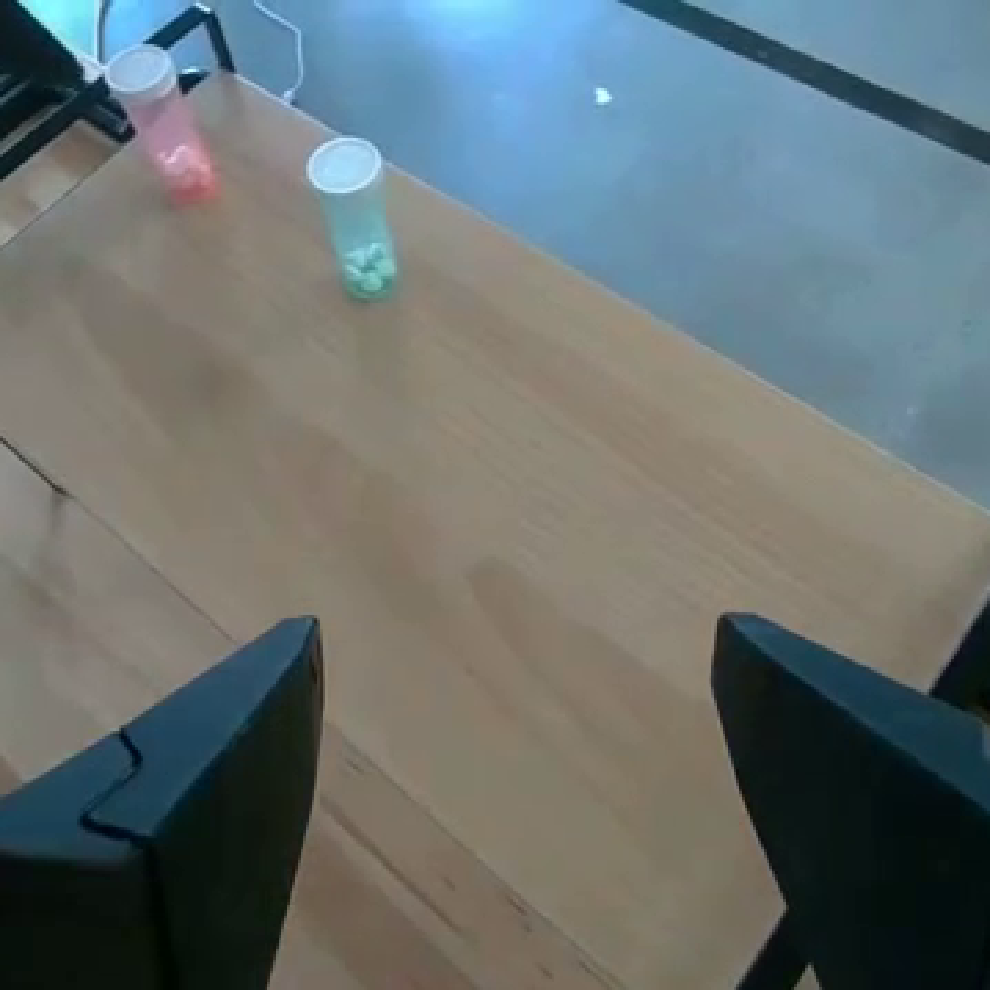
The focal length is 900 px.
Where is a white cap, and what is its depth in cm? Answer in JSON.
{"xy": [348, 161], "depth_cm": 31.5}
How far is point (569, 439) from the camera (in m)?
0.334
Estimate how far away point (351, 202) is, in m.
0.317
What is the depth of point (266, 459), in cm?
34.0
